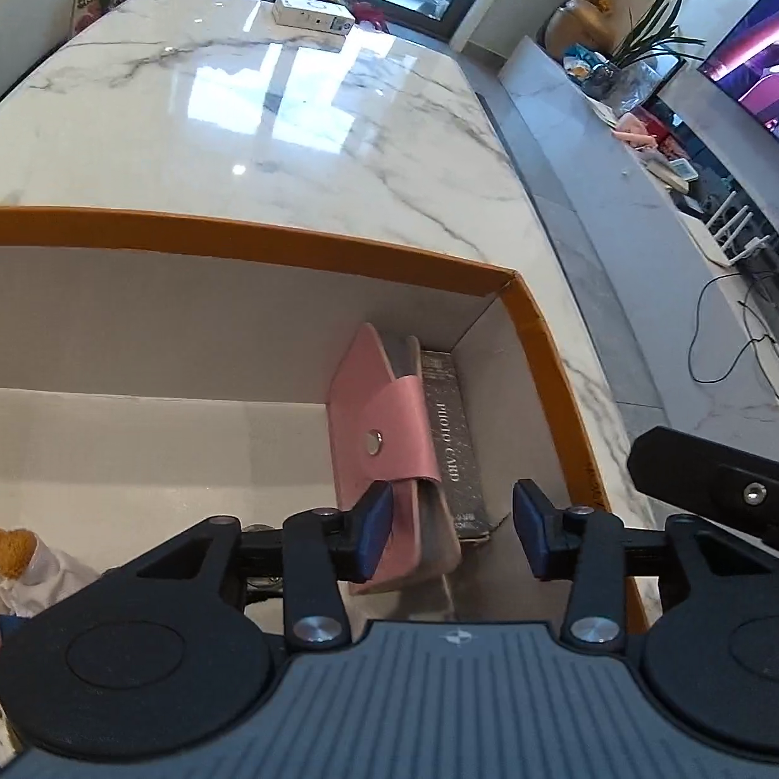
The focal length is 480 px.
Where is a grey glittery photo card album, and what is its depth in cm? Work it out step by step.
Location: (455, 438)
Endpoints: (431, 351), (478, 542)
Apparent span = sqrt((478 - 431)^2 + (542 - 351)^2) = 197 px
Real span: about 8.9 cm
Depth = focal length * real span / apparent span = 480 * 8.9 / 197 = 21.7 cm
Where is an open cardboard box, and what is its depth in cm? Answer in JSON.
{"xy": [536, 336], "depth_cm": 18.2}
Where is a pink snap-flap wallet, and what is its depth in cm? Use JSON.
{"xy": [379, 438], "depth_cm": 18.5}
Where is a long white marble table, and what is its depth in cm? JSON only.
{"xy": [278, 121], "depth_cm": 37.5}
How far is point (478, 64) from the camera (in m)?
2.182
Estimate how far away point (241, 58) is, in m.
0.413
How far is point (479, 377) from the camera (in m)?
0.207
